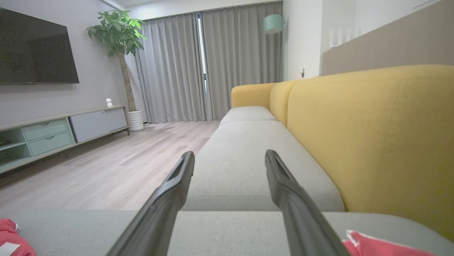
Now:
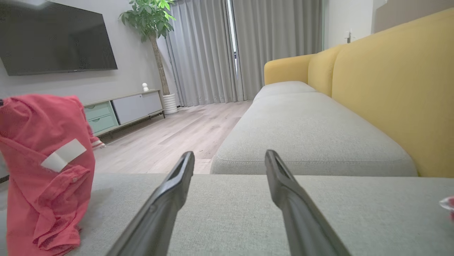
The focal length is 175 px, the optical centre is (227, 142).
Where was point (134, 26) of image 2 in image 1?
[101, 40]
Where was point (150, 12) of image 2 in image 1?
[120, 29]
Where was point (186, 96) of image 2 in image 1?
[154, 112]
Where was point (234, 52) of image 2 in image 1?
[204, 73]
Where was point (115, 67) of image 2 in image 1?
[76, 81]
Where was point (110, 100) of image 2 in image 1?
[68, 116]
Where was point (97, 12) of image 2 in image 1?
[60, 25]
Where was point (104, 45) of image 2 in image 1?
[66, 58]
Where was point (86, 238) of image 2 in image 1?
out of view
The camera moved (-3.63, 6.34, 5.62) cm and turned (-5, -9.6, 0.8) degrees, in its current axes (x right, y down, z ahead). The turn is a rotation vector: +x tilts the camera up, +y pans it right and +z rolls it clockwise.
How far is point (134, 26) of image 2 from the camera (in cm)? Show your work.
Match in image 1: (101, 40)
Lens distortion: small
Corrected for the turn = (101, 40) rotated by (5, 9.6, -0.8) degrees = (135, 32)
Parallax in y = 32 - 26 = 6 px, too small to triangulate
Estimated depth ~ 271.6 cm
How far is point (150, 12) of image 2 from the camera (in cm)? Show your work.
Match in image 1: (120, 29)
Lens distortion: small
Corrected for the turn = (120, 29) rotated by (5, 9.6, -0.8) degrees = (150, 18)
Parallax in y = 18 - 12 = 6 px, too small to triangulate
Estimated depth ~ 258.4 cm
